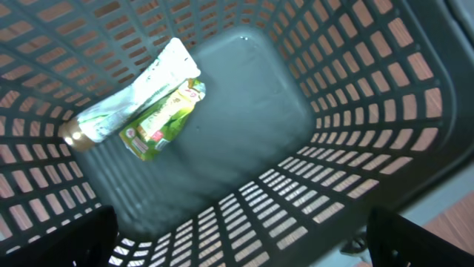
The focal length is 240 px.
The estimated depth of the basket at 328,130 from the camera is 35.9 cm.
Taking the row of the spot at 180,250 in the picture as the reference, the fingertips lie above it.
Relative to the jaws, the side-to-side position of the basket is 13.5 cm right.
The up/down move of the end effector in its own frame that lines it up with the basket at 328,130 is 8.1 cm down.
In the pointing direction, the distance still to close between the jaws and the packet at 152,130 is 22.9 cm.
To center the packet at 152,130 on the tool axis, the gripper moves 11.8 cm left and 7.0 cm down.
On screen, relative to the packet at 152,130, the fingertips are lower.
